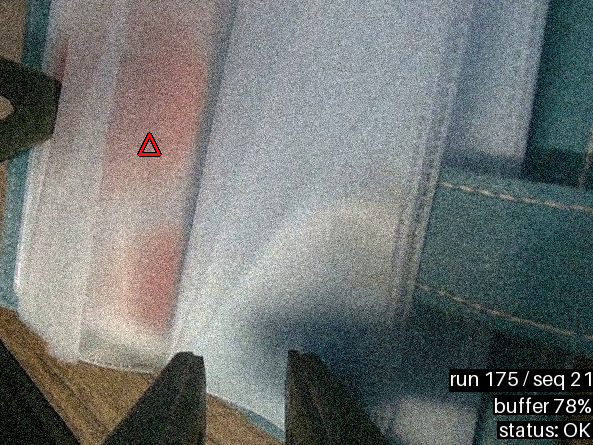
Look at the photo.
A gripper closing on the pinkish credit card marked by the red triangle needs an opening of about 2.2 cm.
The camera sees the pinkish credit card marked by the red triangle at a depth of 12.2 cm.
